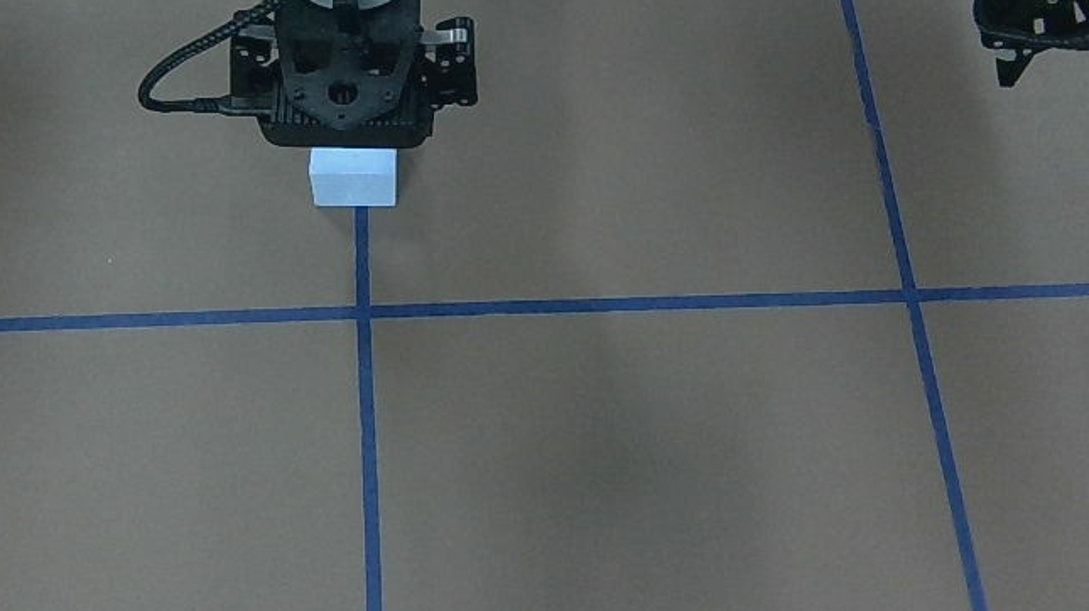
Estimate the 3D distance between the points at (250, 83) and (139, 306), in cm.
22.1
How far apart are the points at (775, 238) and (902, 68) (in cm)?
19.0
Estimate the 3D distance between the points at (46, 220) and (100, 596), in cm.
26.7
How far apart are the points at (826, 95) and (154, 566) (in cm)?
61.0
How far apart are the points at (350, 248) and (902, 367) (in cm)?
40.8
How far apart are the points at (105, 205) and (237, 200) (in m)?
0.096
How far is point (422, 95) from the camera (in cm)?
71.5
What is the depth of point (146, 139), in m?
0.885
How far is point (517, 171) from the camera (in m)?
0.888
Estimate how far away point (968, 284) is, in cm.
86.6
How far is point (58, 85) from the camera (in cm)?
89.6
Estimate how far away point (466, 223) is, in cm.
86.7
